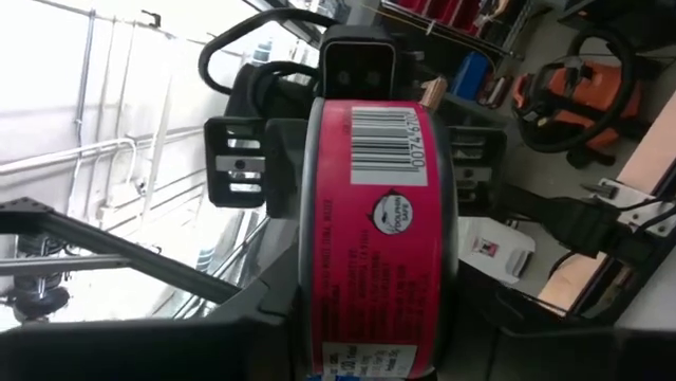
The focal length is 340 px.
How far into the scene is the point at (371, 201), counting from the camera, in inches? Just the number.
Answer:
2.8
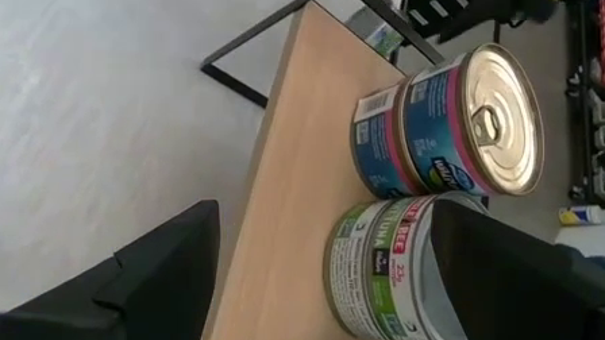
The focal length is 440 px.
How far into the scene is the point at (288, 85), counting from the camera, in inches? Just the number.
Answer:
10.1
